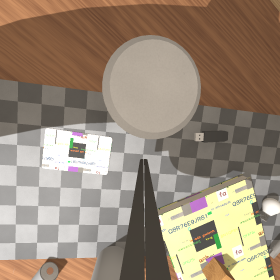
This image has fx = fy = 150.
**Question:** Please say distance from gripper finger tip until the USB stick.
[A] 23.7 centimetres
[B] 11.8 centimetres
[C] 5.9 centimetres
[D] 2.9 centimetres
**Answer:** B

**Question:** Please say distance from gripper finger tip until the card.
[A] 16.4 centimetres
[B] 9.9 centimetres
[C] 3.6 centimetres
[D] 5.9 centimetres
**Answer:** B

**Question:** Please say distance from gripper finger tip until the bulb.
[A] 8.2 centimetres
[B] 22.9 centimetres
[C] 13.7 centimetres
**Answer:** B

